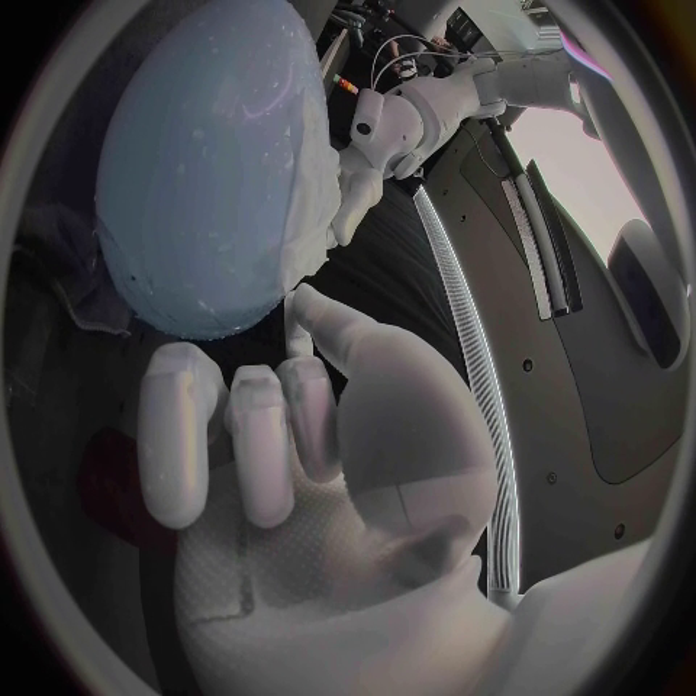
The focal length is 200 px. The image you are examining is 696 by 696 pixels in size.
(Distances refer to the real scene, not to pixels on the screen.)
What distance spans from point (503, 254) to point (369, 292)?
48.86 inches

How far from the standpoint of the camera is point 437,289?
1.62 meters

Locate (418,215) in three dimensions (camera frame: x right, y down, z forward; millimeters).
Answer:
(946, -1320, 2136)

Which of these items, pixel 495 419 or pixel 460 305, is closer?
pixel 495 419

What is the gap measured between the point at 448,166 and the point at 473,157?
36.3 cm

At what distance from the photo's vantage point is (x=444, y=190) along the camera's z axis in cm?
185.6

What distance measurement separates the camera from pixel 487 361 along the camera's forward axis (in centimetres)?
127.9

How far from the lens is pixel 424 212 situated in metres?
2.12

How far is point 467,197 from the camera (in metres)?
1.57

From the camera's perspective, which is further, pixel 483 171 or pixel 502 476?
pixel 483 171

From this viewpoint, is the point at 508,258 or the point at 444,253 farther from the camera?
the point at 444,253

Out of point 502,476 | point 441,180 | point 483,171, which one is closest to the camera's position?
point 502,476

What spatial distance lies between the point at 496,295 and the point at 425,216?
1.28 metres

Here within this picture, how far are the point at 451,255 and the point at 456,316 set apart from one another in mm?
527

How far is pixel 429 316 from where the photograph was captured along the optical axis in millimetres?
1383

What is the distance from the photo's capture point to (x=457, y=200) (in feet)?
5.52

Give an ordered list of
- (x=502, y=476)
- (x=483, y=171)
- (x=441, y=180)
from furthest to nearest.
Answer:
1. (x=441, y=180)
2. (x=483, y=171)
3. (x=502, y=476)

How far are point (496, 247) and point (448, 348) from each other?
33.43 inches

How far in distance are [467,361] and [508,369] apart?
0.35 meters

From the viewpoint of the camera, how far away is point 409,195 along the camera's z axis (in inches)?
90.83

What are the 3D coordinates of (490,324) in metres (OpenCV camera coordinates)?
(1.176, -0.147, 1.291)

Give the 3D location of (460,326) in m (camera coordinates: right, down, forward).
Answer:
(1.036, -0.142, 1.540)

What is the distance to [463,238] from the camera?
1601 millimetres
